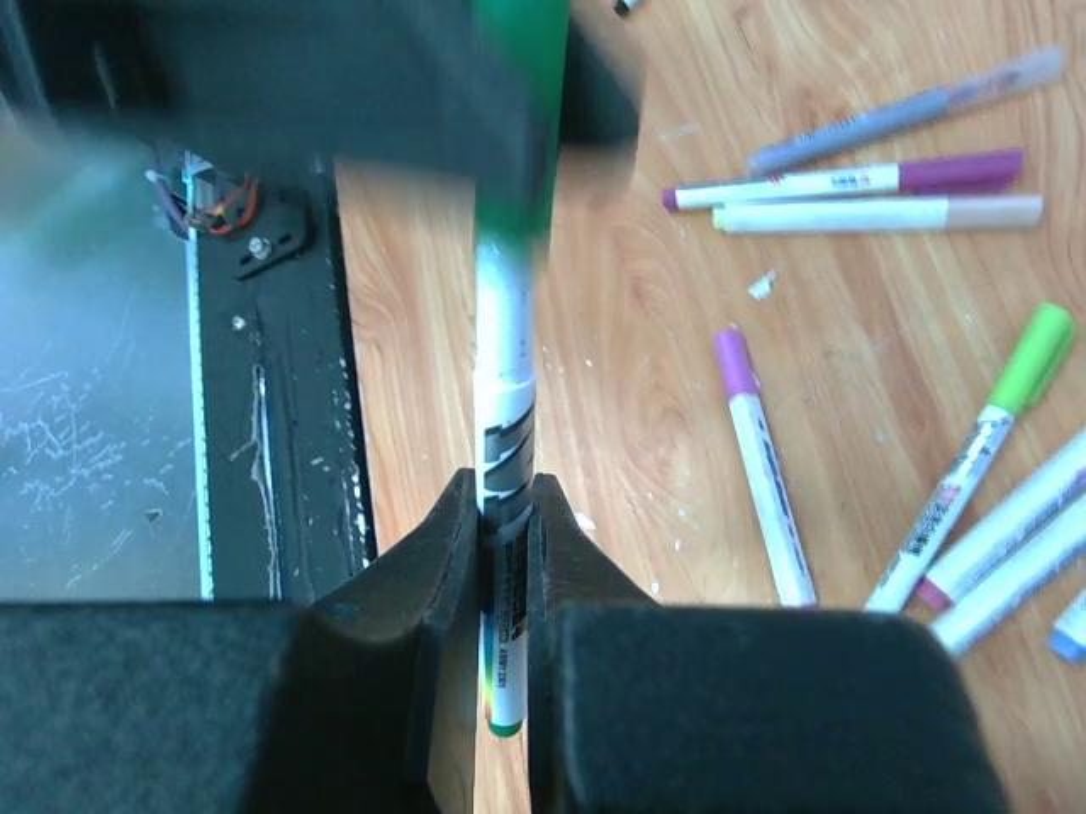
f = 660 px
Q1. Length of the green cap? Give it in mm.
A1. 41 millimeters.

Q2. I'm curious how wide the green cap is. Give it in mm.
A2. 16 millimeters.

